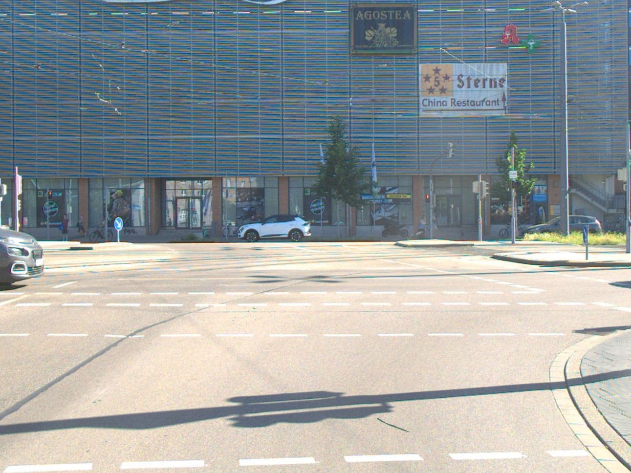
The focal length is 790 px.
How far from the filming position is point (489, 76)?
2434 inches

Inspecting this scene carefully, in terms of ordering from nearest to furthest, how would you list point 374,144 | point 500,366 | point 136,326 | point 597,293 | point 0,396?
point 0,396 < point 500,366 < point 136,326 < point 597,293 < point 374,144

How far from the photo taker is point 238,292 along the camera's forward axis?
1484cm

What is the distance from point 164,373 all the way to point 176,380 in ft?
1.10

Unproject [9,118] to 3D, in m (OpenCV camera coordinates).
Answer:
(-24.54, -9.06, 63.44)

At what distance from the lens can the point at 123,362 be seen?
26.7ft

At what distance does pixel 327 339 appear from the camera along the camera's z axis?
983 cm

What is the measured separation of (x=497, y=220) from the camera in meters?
62.7

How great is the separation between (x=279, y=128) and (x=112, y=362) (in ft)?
181

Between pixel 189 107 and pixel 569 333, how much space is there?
54.9m

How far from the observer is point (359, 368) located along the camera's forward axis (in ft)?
26.4

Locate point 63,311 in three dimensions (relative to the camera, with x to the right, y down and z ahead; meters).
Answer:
(-3.79, 1.07, 11.98)

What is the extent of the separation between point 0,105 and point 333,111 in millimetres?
26547

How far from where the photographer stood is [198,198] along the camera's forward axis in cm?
6545

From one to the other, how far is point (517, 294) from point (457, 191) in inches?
2004

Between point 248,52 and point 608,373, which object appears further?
point 248,52

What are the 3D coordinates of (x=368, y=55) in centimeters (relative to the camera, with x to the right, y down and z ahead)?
(417, -1369, 6210)

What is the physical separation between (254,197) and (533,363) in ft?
182

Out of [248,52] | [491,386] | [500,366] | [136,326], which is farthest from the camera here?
[248,52]

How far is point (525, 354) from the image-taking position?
8.97 m

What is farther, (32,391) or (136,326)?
(136,326)

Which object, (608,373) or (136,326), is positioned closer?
(608,373)

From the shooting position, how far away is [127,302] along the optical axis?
13.3 meters
